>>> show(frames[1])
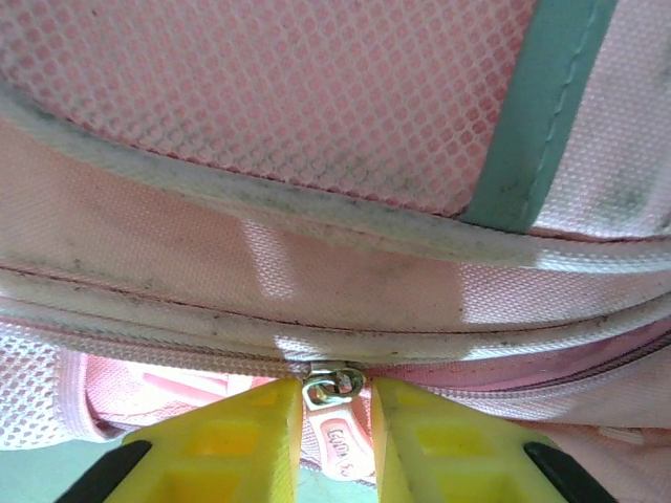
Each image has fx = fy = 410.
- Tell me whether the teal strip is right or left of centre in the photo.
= right
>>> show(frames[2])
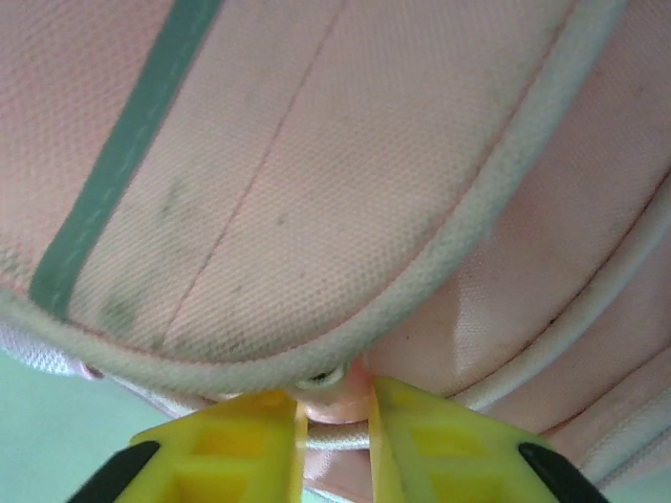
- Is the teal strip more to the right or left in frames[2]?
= left
